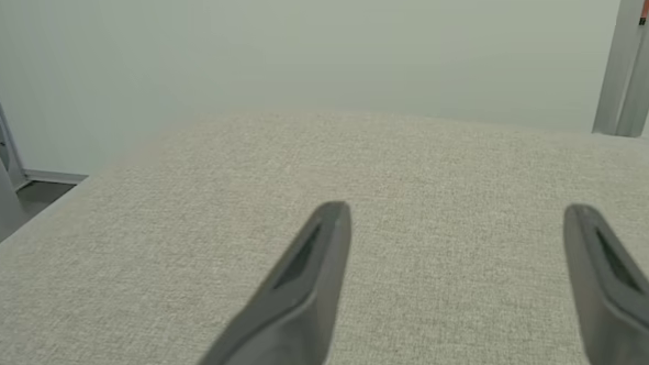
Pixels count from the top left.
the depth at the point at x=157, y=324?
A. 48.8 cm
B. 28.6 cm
B
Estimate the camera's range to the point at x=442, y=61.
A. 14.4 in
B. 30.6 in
B
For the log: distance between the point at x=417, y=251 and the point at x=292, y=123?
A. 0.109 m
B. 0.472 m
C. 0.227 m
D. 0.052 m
C
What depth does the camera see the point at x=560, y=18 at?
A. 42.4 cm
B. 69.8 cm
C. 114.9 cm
B
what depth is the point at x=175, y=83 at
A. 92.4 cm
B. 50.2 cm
A
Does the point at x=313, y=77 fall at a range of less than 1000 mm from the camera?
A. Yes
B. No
A
